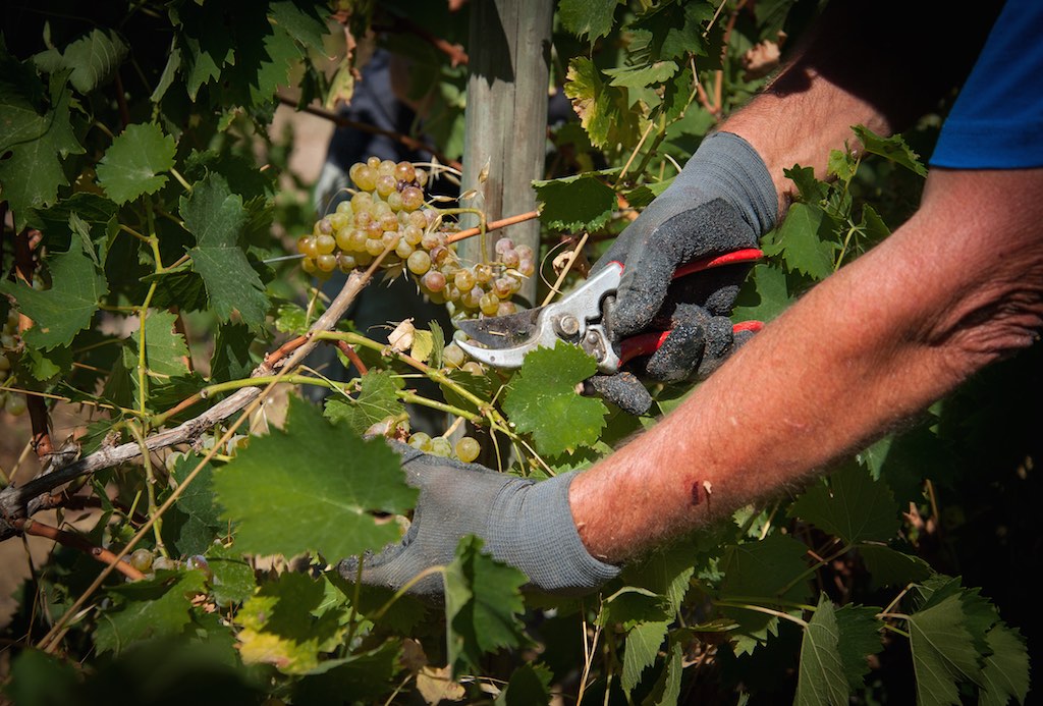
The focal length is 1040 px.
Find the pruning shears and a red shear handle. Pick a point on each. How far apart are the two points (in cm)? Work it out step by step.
Pruning shears: pixel (580, 321), depth ~ 67.6 cm
Red shear handle: pixel (660, 338), depth ~ 69.1 cm
Difference in the image plane ~ 5.5 cm
Depth difference = 69.1 - 67.6 = 1.5 cm
Total distance = sqrt(difference in the image plane**2 + depth difference**2) = sqrt(5.5**2 + 1.5**2) = 5.7 cm
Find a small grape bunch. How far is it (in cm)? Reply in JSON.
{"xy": [412, 241], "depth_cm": 68.0}
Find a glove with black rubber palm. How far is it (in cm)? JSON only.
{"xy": [676, 240], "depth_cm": 67.0}
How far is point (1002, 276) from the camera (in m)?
0.539
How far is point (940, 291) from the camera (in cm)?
53.6
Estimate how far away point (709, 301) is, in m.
0.736
